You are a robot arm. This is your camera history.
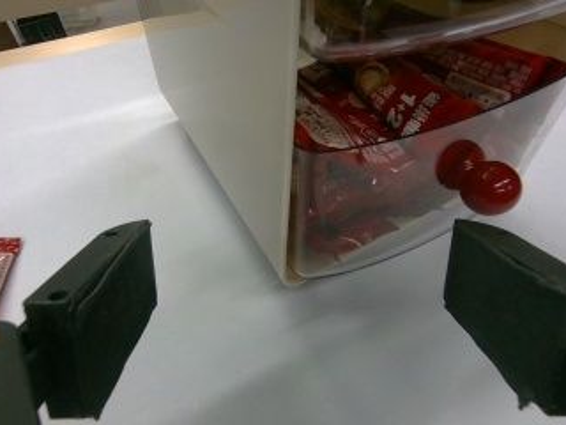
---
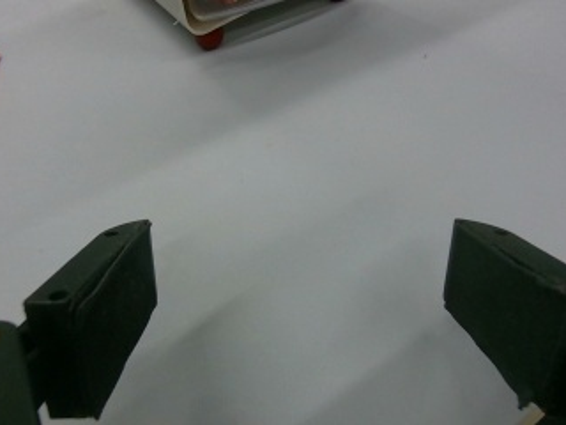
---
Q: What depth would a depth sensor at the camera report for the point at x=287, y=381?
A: 10.5 centimeters.
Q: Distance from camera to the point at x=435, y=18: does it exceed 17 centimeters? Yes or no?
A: Yes.
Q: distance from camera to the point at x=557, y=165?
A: 15.2 centimeters.
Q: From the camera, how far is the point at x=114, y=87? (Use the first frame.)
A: 27.9 centimeters.
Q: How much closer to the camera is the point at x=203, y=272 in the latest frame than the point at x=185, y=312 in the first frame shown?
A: 2.8 centimeters.
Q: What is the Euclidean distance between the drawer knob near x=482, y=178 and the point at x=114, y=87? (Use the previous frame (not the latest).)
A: 25.8 centimeters.
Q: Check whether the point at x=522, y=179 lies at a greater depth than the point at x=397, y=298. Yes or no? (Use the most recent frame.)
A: Yes.
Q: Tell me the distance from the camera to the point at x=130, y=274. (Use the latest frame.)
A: 8.1 centimeters.
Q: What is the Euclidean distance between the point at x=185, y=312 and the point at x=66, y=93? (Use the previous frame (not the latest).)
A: 21.0 centimeters.
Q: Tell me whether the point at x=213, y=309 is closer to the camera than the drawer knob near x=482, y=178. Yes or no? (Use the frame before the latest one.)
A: No.
